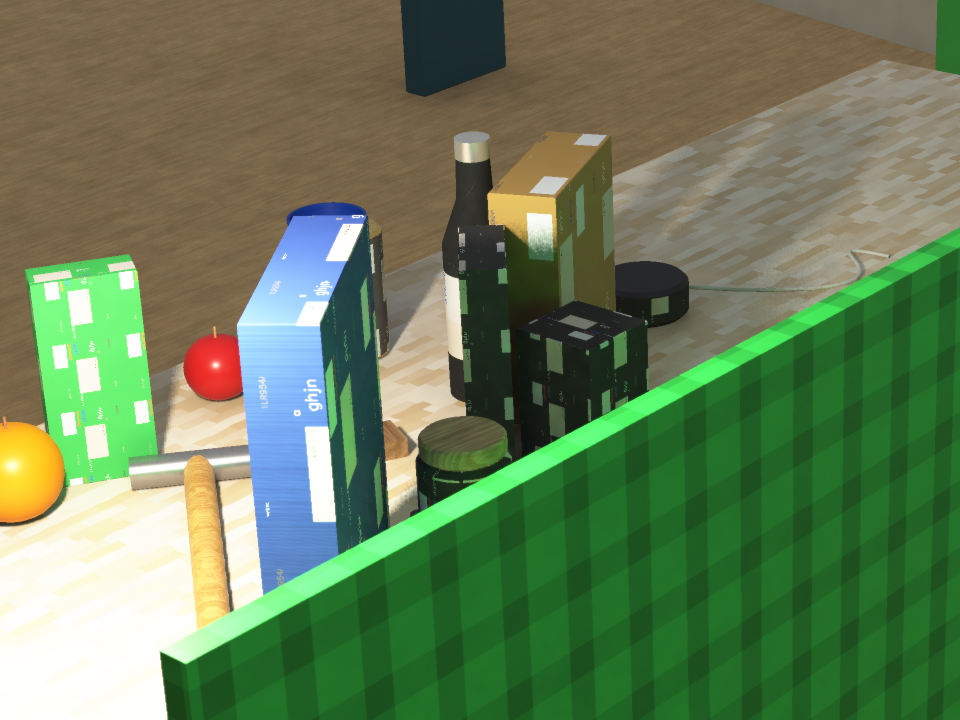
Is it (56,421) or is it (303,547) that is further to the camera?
(56,421)

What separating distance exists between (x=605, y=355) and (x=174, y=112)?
12.066 feet

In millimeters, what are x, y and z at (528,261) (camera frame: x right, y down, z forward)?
(40, -80, 2013)

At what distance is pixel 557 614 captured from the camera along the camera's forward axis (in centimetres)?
141.1

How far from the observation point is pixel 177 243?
4.740 metres

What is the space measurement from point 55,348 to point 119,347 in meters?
0.051

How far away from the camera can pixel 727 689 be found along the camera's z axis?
156.4cm

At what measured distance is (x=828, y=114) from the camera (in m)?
2.777

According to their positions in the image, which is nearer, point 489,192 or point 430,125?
point 489,192

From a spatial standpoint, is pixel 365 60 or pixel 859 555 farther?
pixel 365 60

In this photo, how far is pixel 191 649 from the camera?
3.968ft

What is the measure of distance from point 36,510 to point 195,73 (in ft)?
12.785

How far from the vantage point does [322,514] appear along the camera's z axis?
1.609 meters

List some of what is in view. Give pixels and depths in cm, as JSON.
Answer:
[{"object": "hammer", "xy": [199, 513], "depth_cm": 190.2}]

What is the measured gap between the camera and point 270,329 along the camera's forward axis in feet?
5.112

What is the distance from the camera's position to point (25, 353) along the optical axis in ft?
14.068

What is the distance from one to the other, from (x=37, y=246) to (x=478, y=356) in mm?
2949

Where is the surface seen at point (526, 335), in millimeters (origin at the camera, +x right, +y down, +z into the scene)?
(37, -19, 1952)
